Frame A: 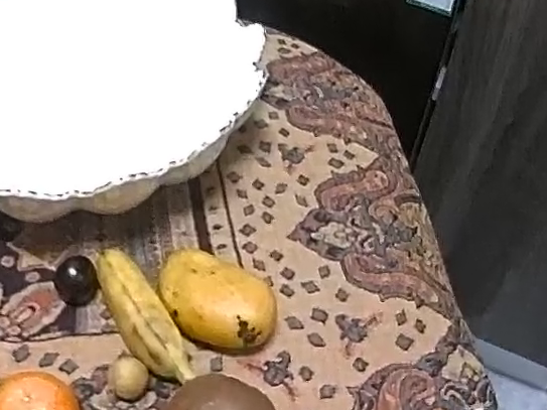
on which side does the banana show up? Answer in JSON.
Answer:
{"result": "left"}
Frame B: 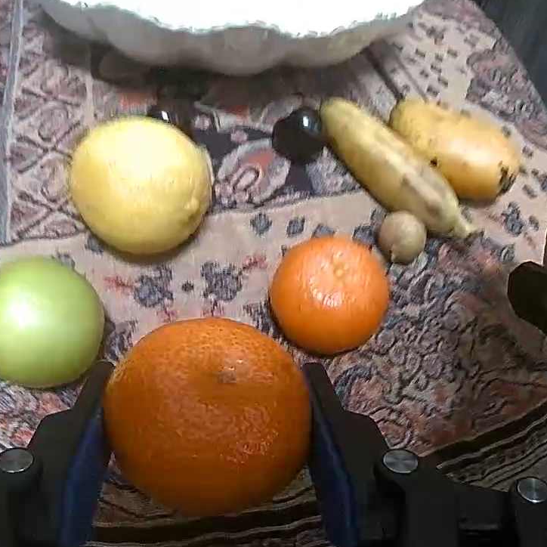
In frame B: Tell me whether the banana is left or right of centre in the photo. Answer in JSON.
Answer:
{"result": "right"}
